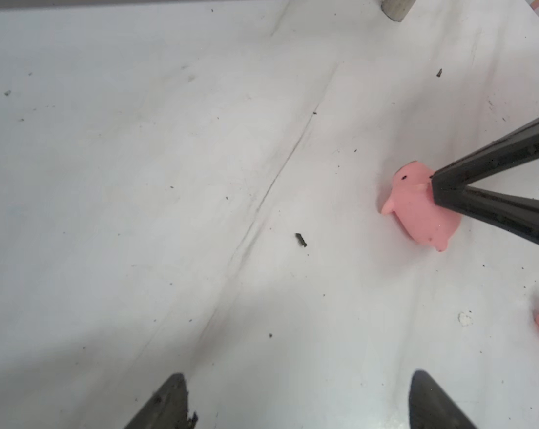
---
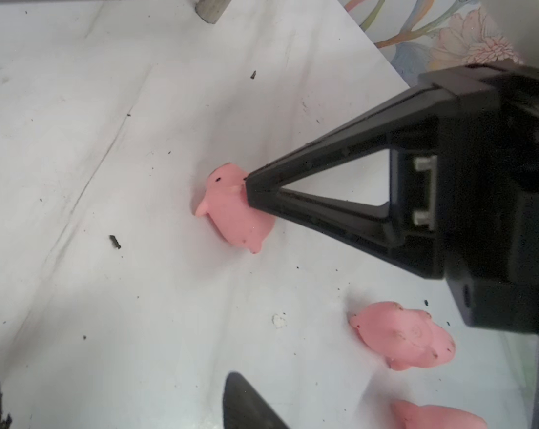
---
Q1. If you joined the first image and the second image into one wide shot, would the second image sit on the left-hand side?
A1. no

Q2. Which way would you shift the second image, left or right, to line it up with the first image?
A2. right

